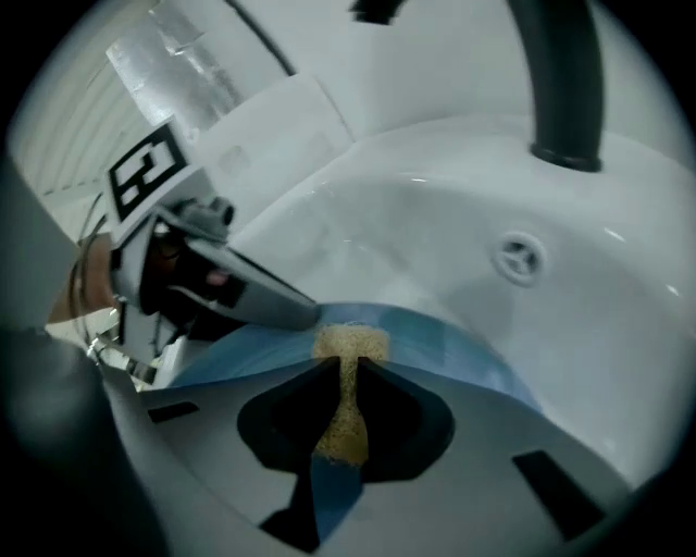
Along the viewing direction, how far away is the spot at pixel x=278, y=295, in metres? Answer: 0.096
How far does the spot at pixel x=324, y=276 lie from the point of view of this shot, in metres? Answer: 0.254
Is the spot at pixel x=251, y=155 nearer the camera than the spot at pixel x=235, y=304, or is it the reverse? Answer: spot at pixel x=235, y=304
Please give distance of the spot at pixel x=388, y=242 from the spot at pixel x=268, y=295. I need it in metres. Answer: 0.136
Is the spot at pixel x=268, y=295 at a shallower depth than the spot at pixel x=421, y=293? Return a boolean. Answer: true
